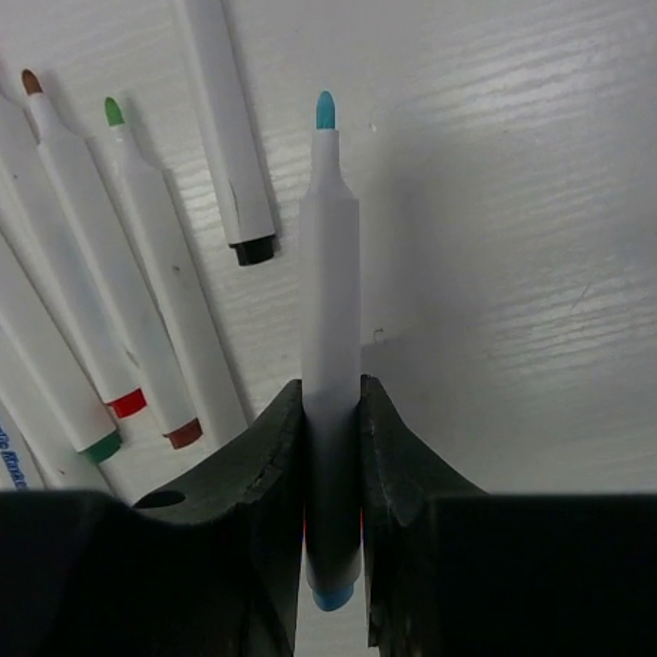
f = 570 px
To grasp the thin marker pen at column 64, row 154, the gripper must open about 1.2 cm.
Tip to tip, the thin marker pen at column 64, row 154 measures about 11.2 cm.
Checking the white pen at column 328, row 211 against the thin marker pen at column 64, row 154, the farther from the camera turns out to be the thin marker pen.
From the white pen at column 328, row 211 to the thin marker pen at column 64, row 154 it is 9.0 cm.
